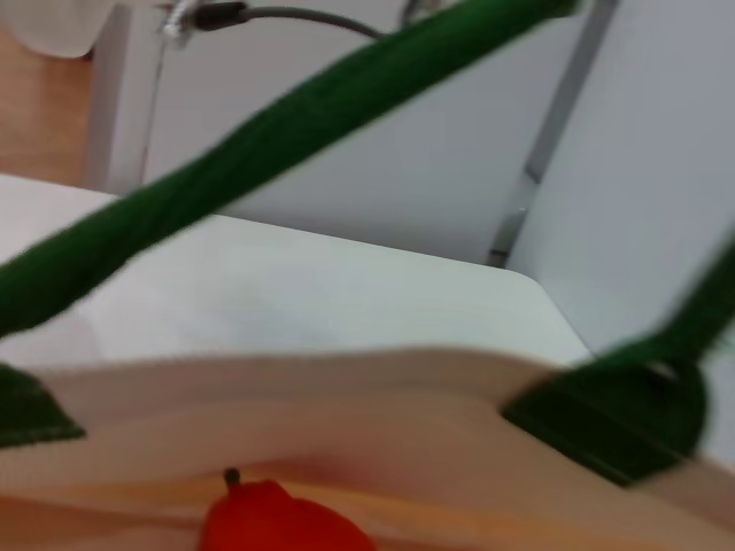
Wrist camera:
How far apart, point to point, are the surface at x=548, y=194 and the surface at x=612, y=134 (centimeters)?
approx. 11.0 cm
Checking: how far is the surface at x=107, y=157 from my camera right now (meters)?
approx. 0.680 m
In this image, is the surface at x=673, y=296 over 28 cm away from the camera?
yes
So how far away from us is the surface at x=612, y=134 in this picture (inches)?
approx. 26.2 in
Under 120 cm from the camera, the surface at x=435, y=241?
yes
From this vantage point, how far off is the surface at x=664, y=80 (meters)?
approx. 0.605 m
